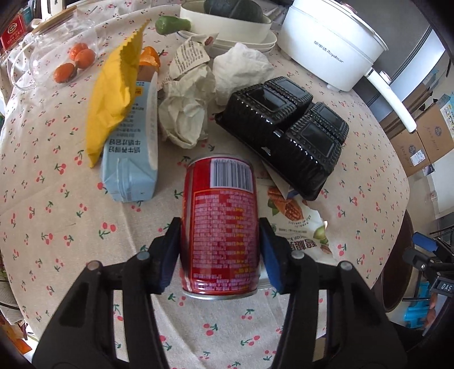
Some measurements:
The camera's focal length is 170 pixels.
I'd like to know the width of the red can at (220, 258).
4.4 cm
